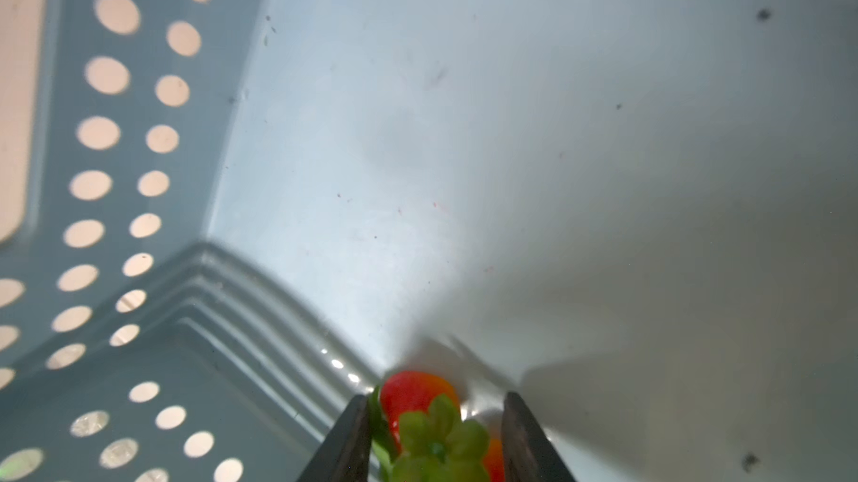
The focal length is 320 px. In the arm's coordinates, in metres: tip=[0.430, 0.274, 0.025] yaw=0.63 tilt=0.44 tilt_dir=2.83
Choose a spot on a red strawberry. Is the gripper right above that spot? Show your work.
Red strawberry: at (411, 389)
Where the gripper would land: (427, 416)
Offset right in the image ≈ -0.005 m
Offset up in the image ≈ 0.007 m
Image right, in the arm's axes = (cos(yaw), sin(yaw)) = (cos(0.63), sin(0.63)) = (0.808, 0.589)
Image up, in the arm's axes = (-sin(yaw), cos(yaw)) = (-0.589, 0.808)
Move = offset right · image right + offset up · image up = -0.005 · (0.808, 0.589) + 0.007 · (-0.589, 0.808) = (-0.008, 0.003) m
New position = tip + move = (0.430, 0.274) + (-0.008, 0.003) = (0.422, 0.277) m
Distance to move = √((-0.008)² + 0.003²) = 0.009 m
Lined up (within 0.02 m)? 0.009 < 0.02, so yes
